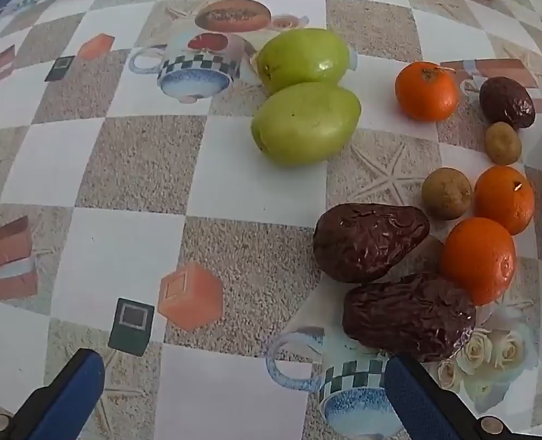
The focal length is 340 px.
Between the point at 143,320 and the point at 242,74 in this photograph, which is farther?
the point at 242,74

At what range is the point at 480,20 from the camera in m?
0.206

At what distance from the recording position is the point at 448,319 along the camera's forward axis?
110mm

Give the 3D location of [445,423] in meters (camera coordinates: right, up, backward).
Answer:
(0.045, -0.049, -0.065)

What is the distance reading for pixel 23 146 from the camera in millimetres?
174

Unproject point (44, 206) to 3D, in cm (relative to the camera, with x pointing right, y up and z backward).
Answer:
(-12.6, 1.1, -15.8)

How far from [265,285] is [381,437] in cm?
8.7

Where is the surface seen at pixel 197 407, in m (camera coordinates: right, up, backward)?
(-0.030, -0.079, -0.124)

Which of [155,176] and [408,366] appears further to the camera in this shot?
[155,176]

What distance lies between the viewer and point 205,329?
13.6cm

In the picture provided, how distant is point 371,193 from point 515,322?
10.3 centimetres

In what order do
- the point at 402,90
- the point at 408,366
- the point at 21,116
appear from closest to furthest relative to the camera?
the point at 408,366 → the point at 402,90 → the point at 21,116

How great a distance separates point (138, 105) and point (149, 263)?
0.097m

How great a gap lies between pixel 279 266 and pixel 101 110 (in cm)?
14.2

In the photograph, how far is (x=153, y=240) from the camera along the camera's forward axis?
0.151 m

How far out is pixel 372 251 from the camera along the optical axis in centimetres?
12.2

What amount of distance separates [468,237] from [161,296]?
0.440 feet

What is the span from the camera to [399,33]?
0.196 m

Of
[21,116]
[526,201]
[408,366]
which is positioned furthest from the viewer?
[21,116]

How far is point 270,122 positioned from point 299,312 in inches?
3.18

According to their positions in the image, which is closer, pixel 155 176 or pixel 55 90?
pixel 155 176

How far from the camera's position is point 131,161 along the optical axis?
0.545 feet

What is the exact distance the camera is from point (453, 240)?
4.98 inches
